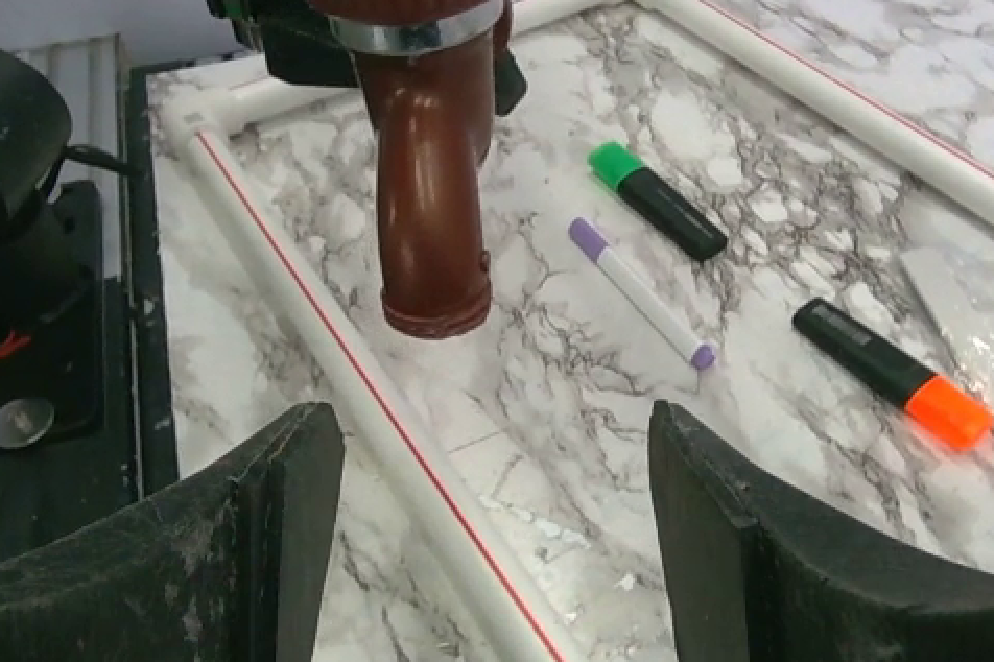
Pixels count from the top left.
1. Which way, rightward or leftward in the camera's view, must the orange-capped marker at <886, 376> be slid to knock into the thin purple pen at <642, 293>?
leftward
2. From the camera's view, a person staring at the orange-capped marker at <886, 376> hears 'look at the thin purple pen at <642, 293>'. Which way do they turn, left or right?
left
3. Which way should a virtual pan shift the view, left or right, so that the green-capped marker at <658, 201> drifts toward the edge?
left
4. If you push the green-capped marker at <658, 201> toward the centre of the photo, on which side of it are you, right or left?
right
